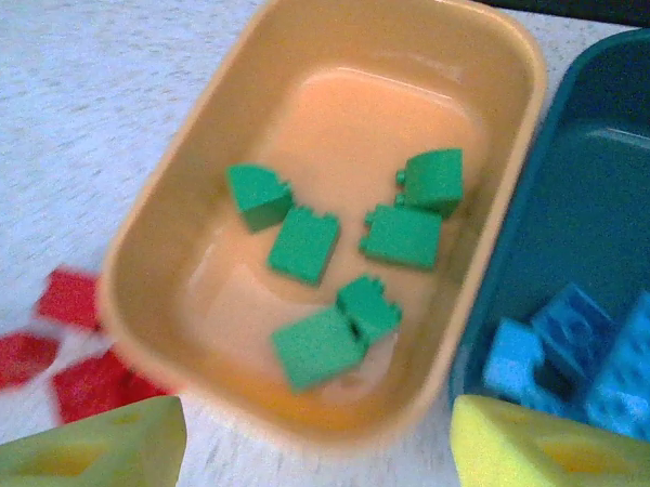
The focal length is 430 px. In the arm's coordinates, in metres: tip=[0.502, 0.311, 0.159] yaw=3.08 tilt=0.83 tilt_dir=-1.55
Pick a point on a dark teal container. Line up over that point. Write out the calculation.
Dark teal container: at (569, 191)
Where the gripper would land: (337, 420)
Error right in the picture ≈ 0.141 m
Error up in the picture ≈ 0.127 m
Picture right, in the arm's axes = (cos(yaw), sin(yaw)) = (cos(3.08), sin(3.08)) = (-0.998, 0.062)
Picture up, in the arm's axes = (-sin(yaw), cos(yaw)) = (-0.062, -0.998)
Move = error right * picture right + error up * picture up = 0.141 * (-0.998, 0.062) + 0.127 * (-0.062, -0.998) = (-0.149, -0.118) m
New position = tip + move = (0.502, 0.311) + (-0.149, -0.118) = (0.353, 0.193) m
Length of the move = sqrt((-0.149)^2 + (-0.118)^2) = 0.190 m
Already lined up (within 0.02 m)? 0.190 >= 0.02, so no
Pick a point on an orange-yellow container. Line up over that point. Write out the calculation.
Orange-yellow container: at (178, 211)
Where the gripper would land: (337, 420)
Error right in the picture ≈ -0.084 m
Error up in the picture ≈ 0.108 m
Picture right, in the arm's axes = (cos(yaw), sin(yaw)) = (cos(3.08), sin(3.08)) = (-0.998, 0.062)
Picture up, in the arm's axes = (-sin(yaw), cos(yaw)) = (-0.062, -0.998)
Move = error right * picture right + error up * picture up = -0.084 * (-0.998, 0.062) + 0.108 * (-0.062, -0.998) = (0.077, -0.113) m
New position = tip + move = (0.502, 0.311) + (0.077, -0.113) = (0.579, 0.198) m
Length of the move = sqrt(0.077^2 + (-0.113)^2) = 0.137 m
Already lined up (within 0.02 m)? 0.137 >= 0.02, so no
